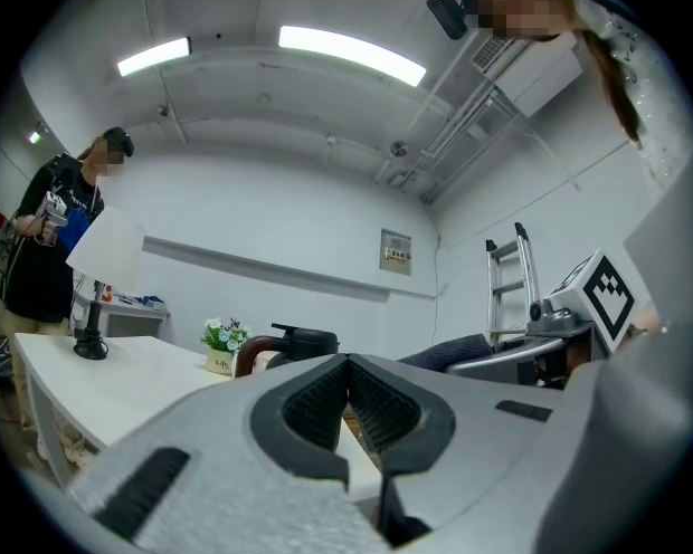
| measured depth of the kettle at (292, 344) | 0.25 meters |
| measured depth of the spot at (437, 360) | 0.13 meters |
| measured depth of the spot at (489, 268) | 1.37 meters |
| measured depth of the spot at (428, 318) | 2.09 meters |
| measured depth of the spot at (295, 323) | 1.68 meters |
| measured depth of the spot at (402, 162) | 2.01 meters |
| the spot at (396, 246) compared to the spot at (216, 263), nearer | the spot at (216, 263) |
| the kettle at (292, 344) → the spot at (437, 360) length | 0.20 meters |
